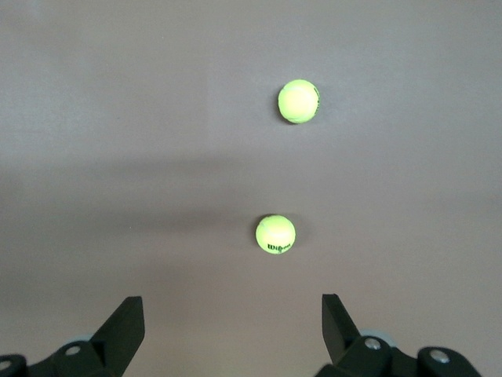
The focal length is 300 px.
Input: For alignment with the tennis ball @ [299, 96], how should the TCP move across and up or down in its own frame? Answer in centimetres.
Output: Right: 8.5 centimetres and up: 16.7 centimetres.
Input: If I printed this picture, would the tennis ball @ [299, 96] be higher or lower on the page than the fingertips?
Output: Higher.
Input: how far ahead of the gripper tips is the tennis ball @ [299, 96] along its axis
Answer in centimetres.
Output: 32.1 centimetres.
